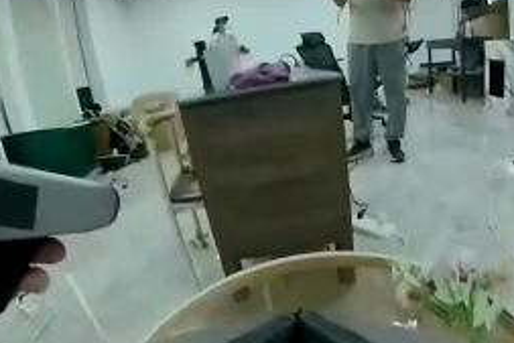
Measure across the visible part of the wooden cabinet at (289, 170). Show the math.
Physical size ~ 45.3 cm
Edges: (200, 188), (346, 160)
Size in pixels = sqrt((346 - 200)**2 + (188 - 160)**2) = 149 px
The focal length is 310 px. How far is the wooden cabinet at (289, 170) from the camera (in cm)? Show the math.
Depth = focal length * physical size / size in pixels = 310 * 45.3 / 149 = 94.2 cm
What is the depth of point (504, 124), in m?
2.620
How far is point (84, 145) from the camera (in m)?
2.970
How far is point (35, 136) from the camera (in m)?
2.164
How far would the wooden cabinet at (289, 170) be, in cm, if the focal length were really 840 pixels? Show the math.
Depth = focal length * physical size / size in pixels = 840 * 45.3 / 149 = 255.4 cm
